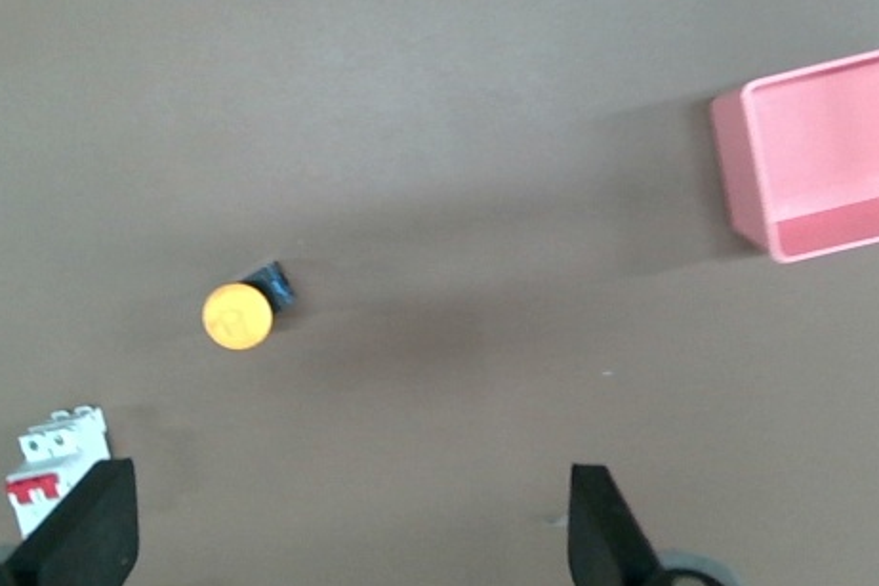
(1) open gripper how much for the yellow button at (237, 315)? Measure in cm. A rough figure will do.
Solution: 4 cm.
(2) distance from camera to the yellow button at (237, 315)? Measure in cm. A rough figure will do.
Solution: 42 cm.
